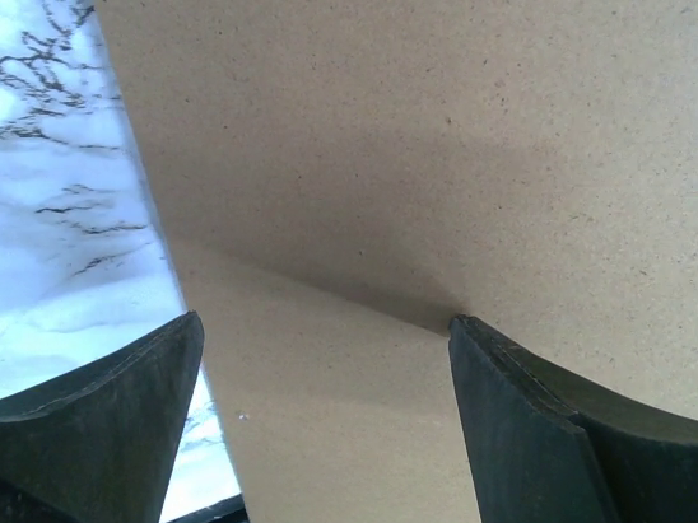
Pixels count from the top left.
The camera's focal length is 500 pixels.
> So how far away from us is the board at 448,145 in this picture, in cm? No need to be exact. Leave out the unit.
13
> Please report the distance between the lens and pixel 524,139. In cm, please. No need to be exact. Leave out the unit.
13
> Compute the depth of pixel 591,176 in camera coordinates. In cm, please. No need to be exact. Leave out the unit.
13
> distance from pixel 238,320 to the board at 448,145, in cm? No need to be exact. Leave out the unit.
9
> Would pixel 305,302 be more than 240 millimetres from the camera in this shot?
no
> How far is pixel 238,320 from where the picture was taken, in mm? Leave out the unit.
174
